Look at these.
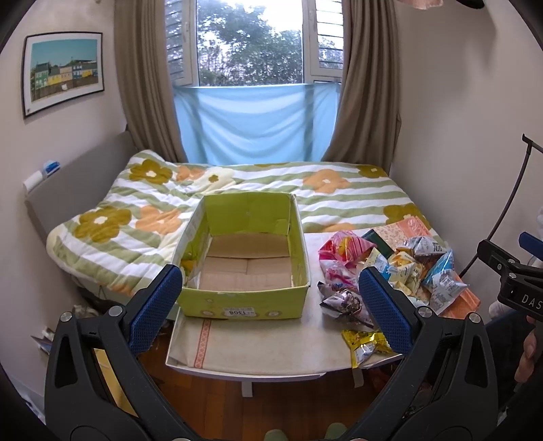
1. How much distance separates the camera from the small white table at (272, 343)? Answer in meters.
I'd estimate 0.292 m.
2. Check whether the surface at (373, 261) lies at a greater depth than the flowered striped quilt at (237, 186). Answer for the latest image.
no
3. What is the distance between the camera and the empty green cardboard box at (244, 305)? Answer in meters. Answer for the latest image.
Looks like 0.286 m.
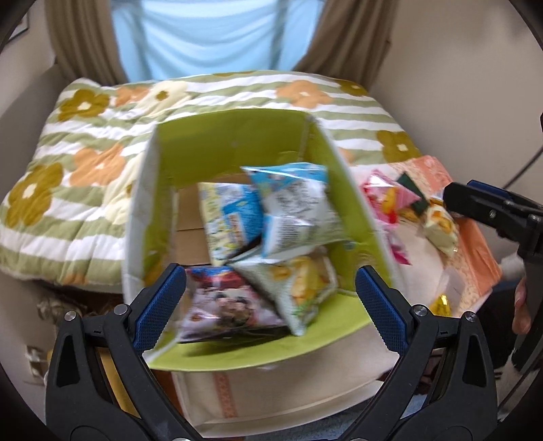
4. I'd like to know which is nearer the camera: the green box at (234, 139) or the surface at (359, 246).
The nearer one is the surface at (359, 246).
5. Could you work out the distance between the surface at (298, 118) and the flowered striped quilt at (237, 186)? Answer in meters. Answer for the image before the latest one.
Estimated: 0.634 m.
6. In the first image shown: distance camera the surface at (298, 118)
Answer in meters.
Roughly 1.281 m.
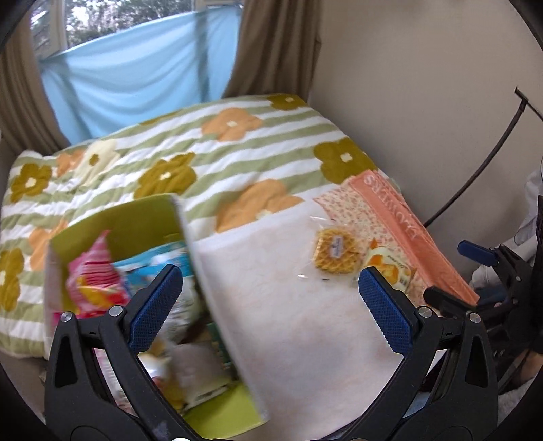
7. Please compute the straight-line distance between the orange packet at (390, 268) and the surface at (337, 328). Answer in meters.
It comes to 0.111 m.
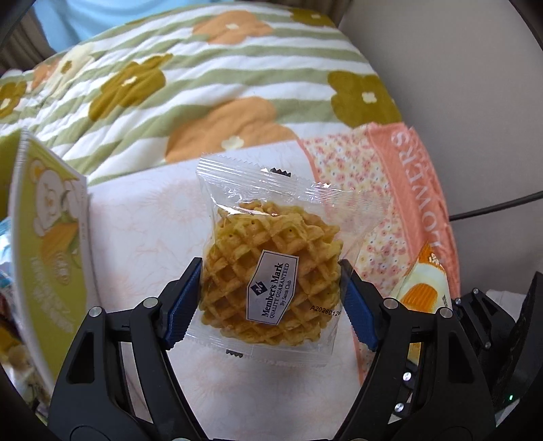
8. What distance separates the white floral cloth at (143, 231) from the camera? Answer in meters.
The camera is 0.158 m from the white floral cloth at (143, 231).
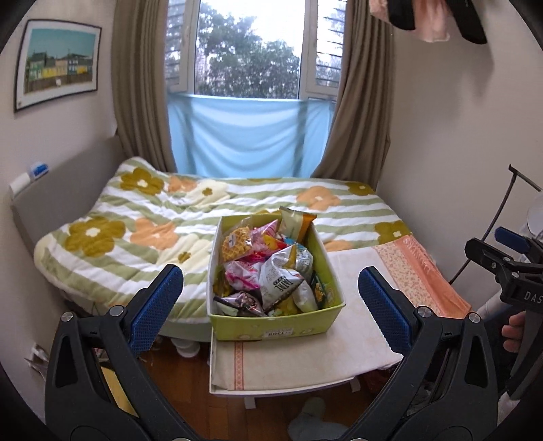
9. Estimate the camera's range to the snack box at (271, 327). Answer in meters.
It's about 0.288 m away.
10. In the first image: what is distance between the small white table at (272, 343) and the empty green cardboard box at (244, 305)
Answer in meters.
Somewhere around 0.087 m.
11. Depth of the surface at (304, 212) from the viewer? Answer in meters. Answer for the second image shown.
Estimated at 0.187 m.
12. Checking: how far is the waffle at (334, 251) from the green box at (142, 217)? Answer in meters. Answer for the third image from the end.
Best guess: 0.271 m.
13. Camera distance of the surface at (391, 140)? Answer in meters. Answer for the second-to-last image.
Its depth is about 0.225 m.
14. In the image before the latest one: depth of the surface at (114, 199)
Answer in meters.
It's about 0.159 m away.
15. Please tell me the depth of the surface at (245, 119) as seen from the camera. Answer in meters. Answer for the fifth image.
Approximately 1.253 m.
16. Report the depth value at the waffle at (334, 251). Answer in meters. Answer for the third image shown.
0.299 m from the camera.
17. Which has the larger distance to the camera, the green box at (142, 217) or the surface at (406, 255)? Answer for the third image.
the surface at (406, 255)
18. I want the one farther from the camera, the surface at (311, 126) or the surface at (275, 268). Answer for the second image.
the surface at (311, 126)
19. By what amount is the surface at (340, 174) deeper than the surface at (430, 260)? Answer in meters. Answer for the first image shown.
0.788 m behind.
